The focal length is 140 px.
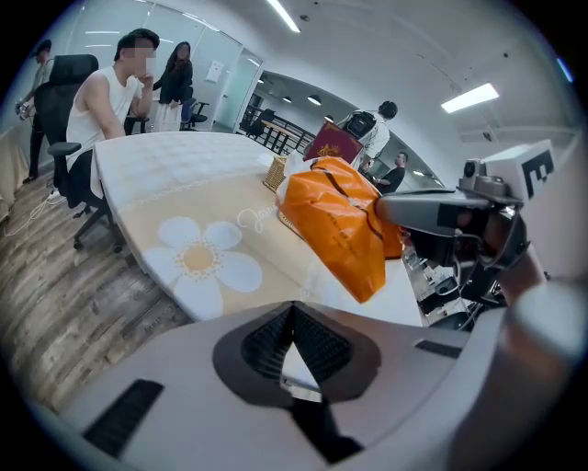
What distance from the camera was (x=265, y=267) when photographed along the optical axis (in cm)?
22.0

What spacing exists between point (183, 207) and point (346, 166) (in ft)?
0.87

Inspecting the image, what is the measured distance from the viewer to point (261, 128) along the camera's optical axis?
3.03m

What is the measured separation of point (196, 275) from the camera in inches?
6.11

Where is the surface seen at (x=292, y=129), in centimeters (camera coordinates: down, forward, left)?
(-312.0, 349.9, 3.7)

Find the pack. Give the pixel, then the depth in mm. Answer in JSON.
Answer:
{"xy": [335, 225], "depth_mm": 109}

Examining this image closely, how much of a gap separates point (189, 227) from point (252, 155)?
495 millimetres

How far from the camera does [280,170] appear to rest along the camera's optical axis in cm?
37.2

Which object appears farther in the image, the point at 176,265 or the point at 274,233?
the point at 274,233

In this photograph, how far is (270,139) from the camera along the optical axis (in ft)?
10.74

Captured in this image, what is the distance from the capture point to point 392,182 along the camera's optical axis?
2.34 meters

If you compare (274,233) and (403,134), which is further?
(403,134)

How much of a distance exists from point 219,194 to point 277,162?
0.19 meters

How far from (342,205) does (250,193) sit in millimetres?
291

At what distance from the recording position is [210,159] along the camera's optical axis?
1.198ft

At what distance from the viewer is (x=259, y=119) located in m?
2.89

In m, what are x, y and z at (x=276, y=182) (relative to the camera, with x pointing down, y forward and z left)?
(-0.157, 0.395, 0.053)

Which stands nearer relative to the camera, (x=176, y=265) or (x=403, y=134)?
(x=176, y=265)
